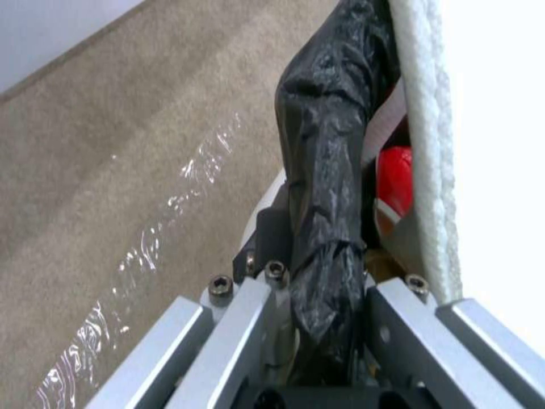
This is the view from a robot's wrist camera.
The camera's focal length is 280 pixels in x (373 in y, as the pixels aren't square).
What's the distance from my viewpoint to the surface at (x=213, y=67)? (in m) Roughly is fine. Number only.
0.52
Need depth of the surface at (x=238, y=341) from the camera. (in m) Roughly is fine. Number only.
0.07
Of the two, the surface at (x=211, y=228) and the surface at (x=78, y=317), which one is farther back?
surface at (x=211, y=228)
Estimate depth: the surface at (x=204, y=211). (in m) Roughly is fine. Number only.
0.43
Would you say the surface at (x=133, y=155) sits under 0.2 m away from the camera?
no
